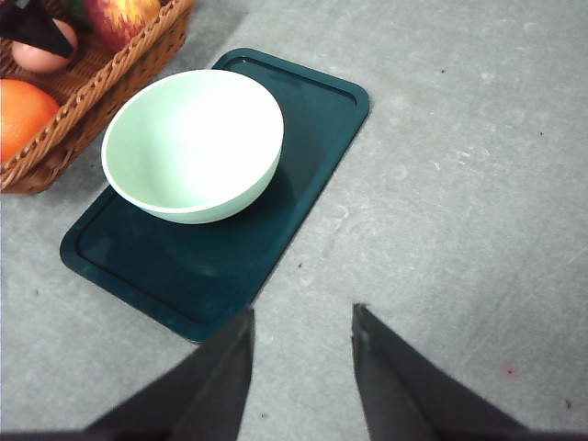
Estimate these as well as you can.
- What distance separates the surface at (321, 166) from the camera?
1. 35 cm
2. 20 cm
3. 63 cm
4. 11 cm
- 1
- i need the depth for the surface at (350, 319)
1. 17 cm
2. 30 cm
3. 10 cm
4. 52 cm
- 2
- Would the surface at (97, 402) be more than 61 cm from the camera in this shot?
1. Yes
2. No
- 2
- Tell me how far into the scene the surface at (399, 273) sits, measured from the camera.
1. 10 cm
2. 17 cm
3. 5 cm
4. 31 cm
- 4
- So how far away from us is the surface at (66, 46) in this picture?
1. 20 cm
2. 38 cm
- 2
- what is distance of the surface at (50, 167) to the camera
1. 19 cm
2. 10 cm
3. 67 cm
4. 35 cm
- 4
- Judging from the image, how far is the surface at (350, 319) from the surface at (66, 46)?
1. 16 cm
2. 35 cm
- 2
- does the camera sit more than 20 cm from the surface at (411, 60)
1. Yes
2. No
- 1
